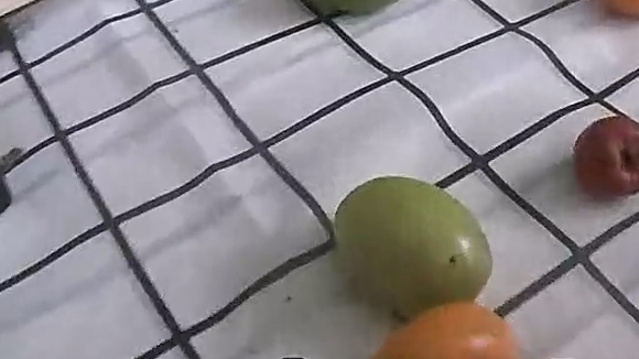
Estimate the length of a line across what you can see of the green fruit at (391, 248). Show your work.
Real size: about 3.3 cm
Edge pixels: (338, 265), (477, 223)
Apparent size = sqrt((477 - 338)^2 + (265 - 223)^2) = 145 px
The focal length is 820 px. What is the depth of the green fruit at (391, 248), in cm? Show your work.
Depth = focal length * real size / apparent size = 820 * 3.3 / 145 = 18.7 cm
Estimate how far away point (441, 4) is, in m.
0.269
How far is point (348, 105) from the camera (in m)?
0.235
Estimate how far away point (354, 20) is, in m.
0.262
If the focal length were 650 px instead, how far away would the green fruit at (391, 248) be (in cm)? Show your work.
Depth = focal length * real size / apparent size = 650 * 3.3 / 145 = 14.8 cm
